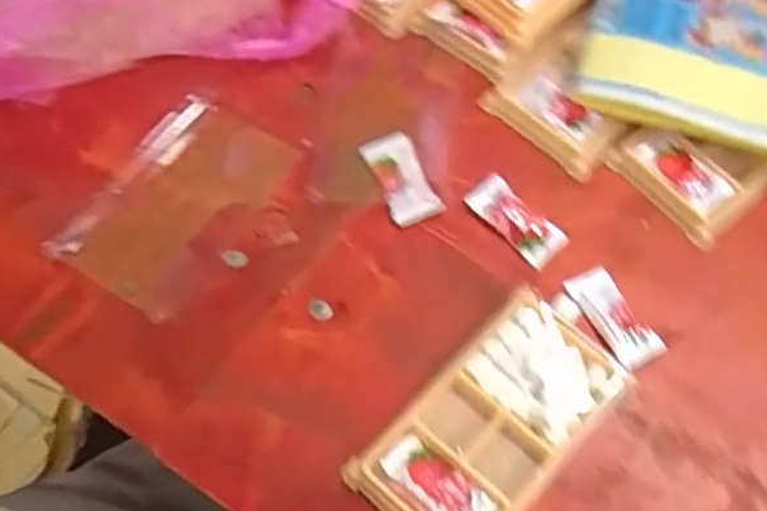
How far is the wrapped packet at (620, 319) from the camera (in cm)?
44.5
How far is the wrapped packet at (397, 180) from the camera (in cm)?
47.8
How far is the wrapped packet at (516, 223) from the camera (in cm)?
47.0
